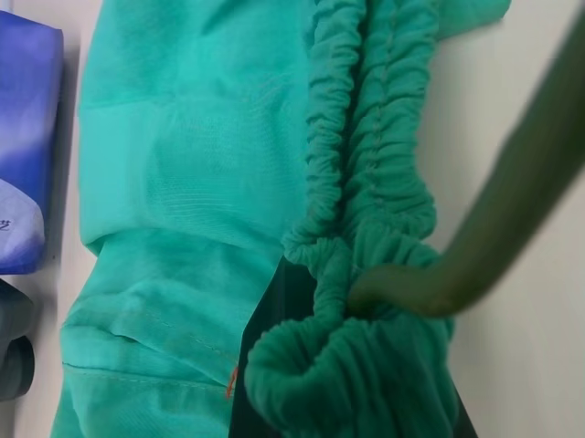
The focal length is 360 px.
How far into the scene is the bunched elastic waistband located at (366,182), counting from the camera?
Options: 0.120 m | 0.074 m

0.074 m

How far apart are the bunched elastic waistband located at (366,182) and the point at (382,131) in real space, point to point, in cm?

1.1 cm

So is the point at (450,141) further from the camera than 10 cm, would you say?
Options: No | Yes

Yes

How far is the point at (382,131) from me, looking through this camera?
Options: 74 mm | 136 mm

74 mm

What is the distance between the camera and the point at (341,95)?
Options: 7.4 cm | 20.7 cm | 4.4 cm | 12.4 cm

7.4 cm

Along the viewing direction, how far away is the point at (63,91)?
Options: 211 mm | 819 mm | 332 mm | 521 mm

332 mm

